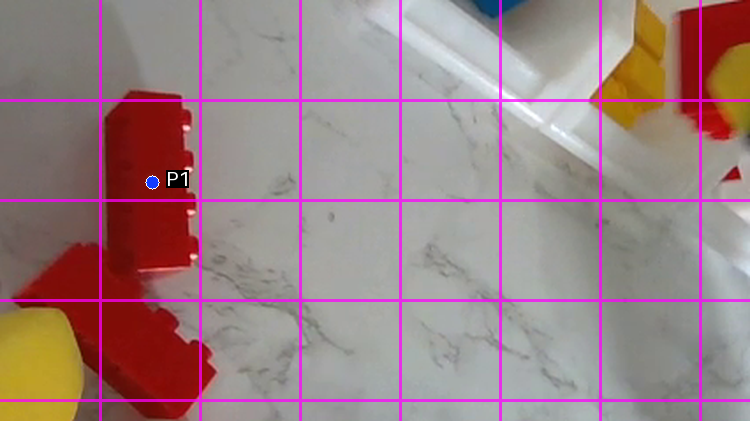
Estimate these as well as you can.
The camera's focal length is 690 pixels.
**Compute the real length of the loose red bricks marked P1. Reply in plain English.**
around 6.4 centimetres

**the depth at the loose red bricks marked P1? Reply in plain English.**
Roughly 23.6 centimetres from the viewpoint.

